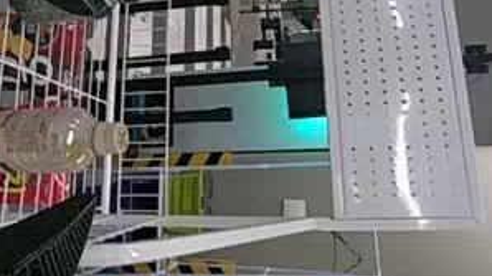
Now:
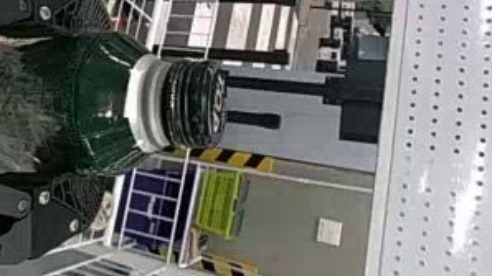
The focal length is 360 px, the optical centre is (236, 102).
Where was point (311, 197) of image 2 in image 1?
[272, 182]
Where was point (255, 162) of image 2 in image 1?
[214, 160]
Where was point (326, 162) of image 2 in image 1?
[280, 147]
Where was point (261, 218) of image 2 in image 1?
[229, 212]
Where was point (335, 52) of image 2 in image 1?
[270, 52]
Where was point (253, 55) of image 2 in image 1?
[194, 55]
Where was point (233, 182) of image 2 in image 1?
[197, 182]
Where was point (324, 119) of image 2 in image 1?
[272, 103]
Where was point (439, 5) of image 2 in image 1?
out of view
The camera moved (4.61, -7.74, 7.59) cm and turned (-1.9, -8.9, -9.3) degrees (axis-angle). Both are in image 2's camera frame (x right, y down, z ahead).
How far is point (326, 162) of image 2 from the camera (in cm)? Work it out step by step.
Match in image 1: (280, 147)
Lens distortion: small
Corrected for the turn = (280, 147) rotated by (1.9, 8.9, 9.3) degrees = (331, 147)
Disparity in y = 147 - 162 = -15 px
Pixels from centre = 147 - 102 = 45 px
Depth = (focal length × move down - pixels from centre × move ahead) / disparity = (360 × (-7.74) - 45 × 7.59) / (-15) = (-2786.4 - 341.55) / (-15) = -3127.95 / (-15) = 208.5 cm
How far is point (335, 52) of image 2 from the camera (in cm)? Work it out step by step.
Match in image 1: (270, 52)
Lens distortion: small
Corrected for the turn = (270, 52) rotated by (1.9, 8.9, 9.3) degrees = (337, 49)
Disparity in y = 49 - 52 = -3 px, too small to triangulate
Estimated depth ≈ 911.0 cm
